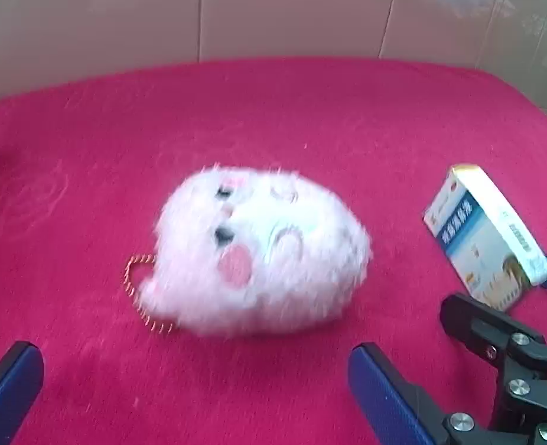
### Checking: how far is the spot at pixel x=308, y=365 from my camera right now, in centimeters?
It's 12.3 centimeters away.

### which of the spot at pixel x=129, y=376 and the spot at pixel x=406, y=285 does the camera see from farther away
The spot at pixel x=406, y=285, by depth.

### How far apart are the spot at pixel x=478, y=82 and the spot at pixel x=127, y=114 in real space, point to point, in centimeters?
Estimated: 40.9 centimeters.

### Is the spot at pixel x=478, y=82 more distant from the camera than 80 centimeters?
No.

